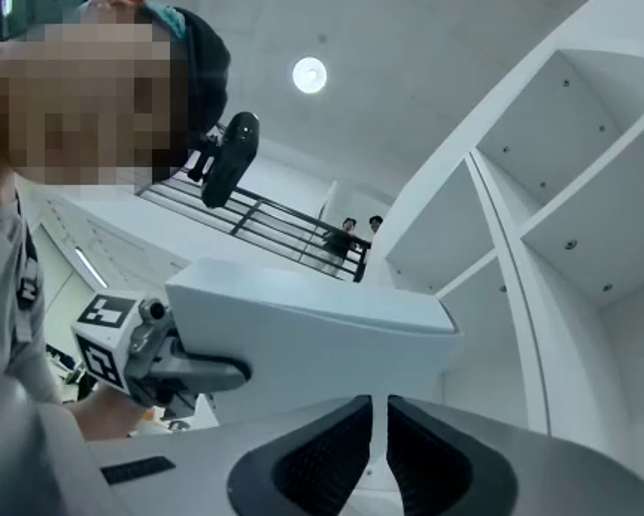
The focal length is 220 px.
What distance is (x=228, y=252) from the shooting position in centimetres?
224.0

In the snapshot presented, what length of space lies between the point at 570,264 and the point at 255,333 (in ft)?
1.123

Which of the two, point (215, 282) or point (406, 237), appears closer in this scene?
point (215, 282)

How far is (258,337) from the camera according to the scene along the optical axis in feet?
0.589

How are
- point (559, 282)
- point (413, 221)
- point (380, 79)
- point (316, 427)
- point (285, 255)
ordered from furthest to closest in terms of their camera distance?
point (380, 79) → point (285, 255) → point (413, 221) → point (559, 282) → point (316, 427)

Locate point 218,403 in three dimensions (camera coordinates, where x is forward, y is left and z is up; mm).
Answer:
(222, 124, -156)

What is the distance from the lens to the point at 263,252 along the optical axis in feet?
7.567

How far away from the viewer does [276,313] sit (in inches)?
6.65

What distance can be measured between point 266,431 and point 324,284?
0.462 feet

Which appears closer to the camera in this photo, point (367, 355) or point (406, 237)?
point (367, 355)

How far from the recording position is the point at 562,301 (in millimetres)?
137

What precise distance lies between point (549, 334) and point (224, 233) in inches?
101.23

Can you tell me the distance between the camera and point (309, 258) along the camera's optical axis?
2736 mm

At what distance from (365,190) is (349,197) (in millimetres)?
325

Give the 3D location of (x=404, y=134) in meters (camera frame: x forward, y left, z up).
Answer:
(3.258, -1.232, 2.019)

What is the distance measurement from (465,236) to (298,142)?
13.122 ft

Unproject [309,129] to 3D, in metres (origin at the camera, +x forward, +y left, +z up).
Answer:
(3.695, 0.288, 2.191)

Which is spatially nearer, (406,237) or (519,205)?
(519,205)

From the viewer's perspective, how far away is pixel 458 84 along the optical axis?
96.37 inches

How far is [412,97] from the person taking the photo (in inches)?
111.90

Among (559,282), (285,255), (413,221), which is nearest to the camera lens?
(559,282)

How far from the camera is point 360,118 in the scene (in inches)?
131.07

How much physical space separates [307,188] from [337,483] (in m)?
3.814
